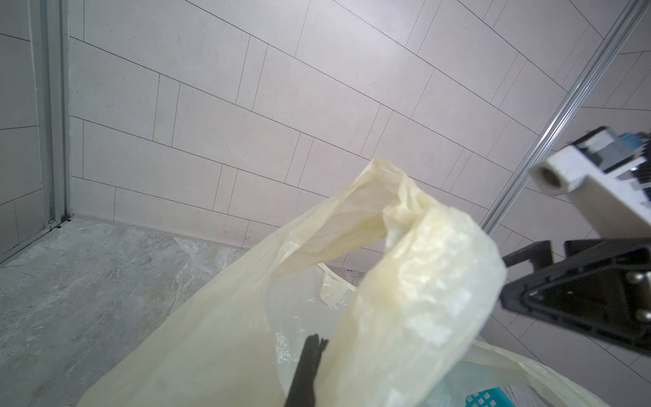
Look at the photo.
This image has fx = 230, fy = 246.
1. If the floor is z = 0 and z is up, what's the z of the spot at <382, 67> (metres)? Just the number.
0.510
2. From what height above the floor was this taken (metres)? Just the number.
0.350
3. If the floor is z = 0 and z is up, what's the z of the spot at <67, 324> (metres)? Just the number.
0.000
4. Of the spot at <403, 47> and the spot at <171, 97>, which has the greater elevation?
spot at <403, 47>
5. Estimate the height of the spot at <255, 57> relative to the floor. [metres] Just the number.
0.416
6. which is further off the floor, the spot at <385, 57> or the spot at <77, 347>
spot at <385, 57>
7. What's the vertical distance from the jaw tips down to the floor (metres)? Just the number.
0.273
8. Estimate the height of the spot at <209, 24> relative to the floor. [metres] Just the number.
0.433
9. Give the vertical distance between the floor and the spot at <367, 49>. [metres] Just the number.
0.526
